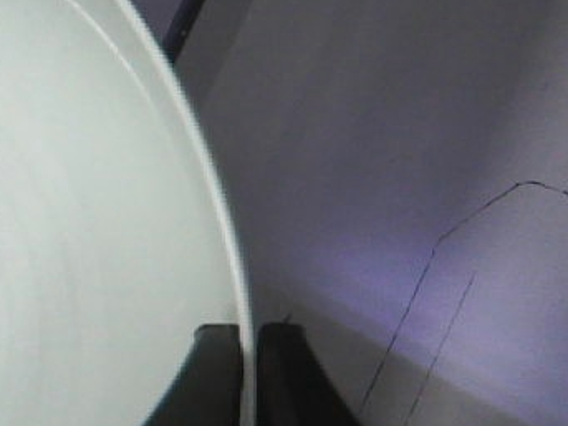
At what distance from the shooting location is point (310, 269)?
1.409 meters

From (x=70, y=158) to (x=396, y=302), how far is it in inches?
45.09

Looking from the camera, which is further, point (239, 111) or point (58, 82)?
point (239, 111)

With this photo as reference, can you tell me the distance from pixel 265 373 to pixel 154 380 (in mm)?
45

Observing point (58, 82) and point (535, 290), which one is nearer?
point (58, 82)

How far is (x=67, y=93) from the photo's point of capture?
143mm

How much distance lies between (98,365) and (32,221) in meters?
0.028

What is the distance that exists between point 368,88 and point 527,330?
1.203 ft

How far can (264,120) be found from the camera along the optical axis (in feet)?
4.393

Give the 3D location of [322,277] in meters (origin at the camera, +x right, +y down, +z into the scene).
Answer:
(0.063, 0.108, 1.384)

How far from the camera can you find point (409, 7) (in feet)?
3.836

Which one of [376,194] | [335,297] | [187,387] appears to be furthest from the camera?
[335,297]

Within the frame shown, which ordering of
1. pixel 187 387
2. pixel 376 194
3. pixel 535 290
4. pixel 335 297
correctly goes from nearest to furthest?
pixel 187 387, pixel 535 290, pixel 376 194, pixel 335 297

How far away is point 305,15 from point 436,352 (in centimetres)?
57.0

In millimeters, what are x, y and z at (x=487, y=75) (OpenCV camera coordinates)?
(251, -171, 1016)

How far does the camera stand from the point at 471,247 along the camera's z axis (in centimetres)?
107.5

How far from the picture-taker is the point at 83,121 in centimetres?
14.2

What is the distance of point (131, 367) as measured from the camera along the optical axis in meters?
0.141

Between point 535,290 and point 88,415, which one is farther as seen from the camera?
point 535,290

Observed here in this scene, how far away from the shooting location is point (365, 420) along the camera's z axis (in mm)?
1312

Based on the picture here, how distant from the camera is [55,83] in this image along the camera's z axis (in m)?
0.144

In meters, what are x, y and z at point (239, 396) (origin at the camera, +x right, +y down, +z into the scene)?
(-0.005, 0.021, 0.096)

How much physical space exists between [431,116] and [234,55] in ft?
2.115
